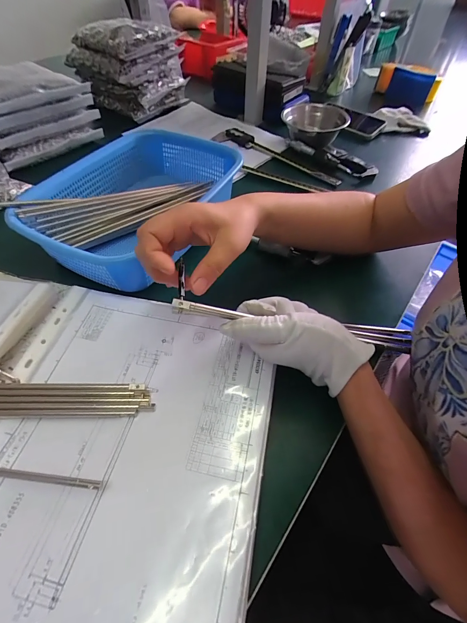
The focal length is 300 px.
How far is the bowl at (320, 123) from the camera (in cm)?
60.2
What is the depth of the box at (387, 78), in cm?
75.9
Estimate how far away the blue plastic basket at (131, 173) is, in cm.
43.5
